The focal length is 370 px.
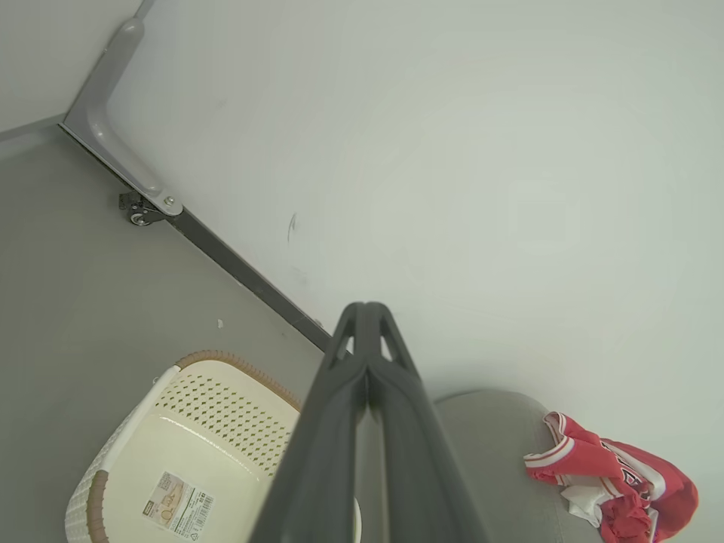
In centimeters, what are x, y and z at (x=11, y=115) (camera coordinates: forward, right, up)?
(40.2, -39.6, 17.7)

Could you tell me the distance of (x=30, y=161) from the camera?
49.4 centimetres

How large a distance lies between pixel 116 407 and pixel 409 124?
51.9 cm

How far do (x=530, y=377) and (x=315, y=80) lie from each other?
0.695 m

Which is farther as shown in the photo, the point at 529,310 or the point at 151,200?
the point at 529,310

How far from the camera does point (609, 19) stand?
39.0 centimetres

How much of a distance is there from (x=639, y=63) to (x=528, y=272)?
1.077 ft

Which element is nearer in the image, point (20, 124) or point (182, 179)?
point (20, 124)

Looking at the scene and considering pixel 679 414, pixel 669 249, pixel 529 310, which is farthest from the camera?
pixel 679 414

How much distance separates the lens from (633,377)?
0.725 m

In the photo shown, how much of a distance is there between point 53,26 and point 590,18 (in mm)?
566

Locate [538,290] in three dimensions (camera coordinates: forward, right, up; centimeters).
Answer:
(63.6, 31.0, -3.4)

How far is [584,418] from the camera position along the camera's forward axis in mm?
819

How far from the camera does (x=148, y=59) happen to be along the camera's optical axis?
0.492 metres

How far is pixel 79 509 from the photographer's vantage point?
0.301 meters

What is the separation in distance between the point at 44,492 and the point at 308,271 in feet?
1.478

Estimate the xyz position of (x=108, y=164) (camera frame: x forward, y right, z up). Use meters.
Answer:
(0.536, -0.370, 0.157)

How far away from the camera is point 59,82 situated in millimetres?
423

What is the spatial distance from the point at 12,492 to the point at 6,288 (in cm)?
21.6

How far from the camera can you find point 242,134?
54.3cm

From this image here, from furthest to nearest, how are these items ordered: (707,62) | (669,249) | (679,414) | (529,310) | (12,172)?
(679,414) > (529,310) > (669,249) > (12,172) > (707,62)

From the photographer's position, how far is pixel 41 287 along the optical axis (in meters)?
0.443
